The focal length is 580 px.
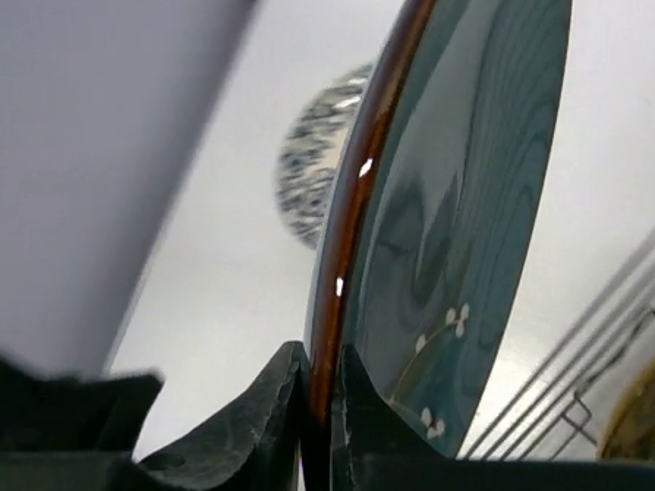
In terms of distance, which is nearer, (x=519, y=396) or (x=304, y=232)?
(x=519, y=396)

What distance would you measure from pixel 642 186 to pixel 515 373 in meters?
0.20

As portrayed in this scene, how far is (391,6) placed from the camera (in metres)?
0.69

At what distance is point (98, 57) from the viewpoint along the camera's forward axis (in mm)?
665

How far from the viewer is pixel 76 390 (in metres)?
0.32

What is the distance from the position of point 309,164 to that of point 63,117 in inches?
10.87

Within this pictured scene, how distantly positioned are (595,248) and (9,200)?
1.915 ft

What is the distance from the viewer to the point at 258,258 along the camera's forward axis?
0.66m

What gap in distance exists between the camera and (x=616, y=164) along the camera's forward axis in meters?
0.51

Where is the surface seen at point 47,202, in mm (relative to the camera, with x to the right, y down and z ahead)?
(-312, -47, 650)

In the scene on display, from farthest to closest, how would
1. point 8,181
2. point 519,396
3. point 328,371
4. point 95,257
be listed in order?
point 95,257 > point 8,181 > point 519,396 > point 328,371

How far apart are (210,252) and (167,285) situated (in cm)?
6.8

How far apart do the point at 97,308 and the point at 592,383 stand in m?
0.58

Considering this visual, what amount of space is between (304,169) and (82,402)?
0.38 m

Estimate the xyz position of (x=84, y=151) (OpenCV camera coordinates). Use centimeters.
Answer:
(-27.9, -10.7, 67.3)

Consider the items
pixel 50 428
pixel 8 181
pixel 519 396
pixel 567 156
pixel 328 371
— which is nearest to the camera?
pixel 328 371

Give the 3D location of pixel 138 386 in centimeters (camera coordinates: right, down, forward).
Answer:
(-11.7, 8.7, 35.3)

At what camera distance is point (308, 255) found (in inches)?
24.63

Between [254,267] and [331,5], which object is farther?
[331,5]

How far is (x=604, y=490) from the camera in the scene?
1.24 inches

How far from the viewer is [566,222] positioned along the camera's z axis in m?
0.52

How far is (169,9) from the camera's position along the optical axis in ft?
2.39

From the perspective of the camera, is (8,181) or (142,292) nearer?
(8,181)
